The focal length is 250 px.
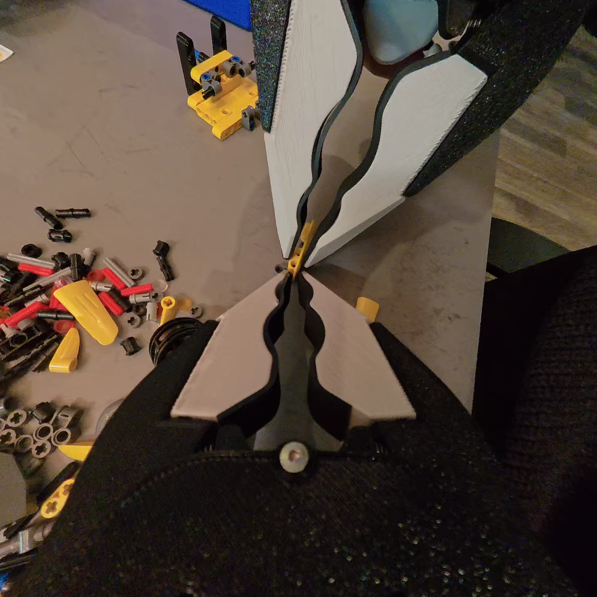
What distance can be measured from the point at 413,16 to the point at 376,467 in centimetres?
14.1

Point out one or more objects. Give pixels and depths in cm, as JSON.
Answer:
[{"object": "grey table", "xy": [135, 155], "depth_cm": 17.6}]

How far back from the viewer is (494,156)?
25.0 cm

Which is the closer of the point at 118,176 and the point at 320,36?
the point at 320,36

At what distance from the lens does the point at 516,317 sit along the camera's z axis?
179 millimetres

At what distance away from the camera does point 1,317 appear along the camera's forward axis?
0.128 meters

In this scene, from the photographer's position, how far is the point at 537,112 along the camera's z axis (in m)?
1.664

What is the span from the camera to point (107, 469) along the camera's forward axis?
0.176ft

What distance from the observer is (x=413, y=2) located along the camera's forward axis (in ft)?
0.280

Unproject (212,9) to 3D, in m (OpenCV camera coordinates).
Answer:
(-0.079, -0.268, 0.232)

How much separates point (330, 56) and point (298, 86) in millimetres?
13

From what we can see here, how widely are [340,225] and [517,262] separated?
33.7 centimetres

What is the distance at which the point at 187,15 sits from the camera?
0.230m

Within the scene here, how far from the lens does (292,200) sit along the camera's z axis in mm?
116

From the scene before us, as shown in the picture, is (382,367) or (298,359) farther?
(298,359)

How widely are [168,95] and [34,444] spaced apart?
242 mm

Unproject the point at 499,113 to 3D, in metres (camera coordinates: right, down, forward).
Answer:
(0.065, -0.060, 0.081)

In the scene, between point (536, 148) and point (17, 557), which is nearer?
point (17, 557)
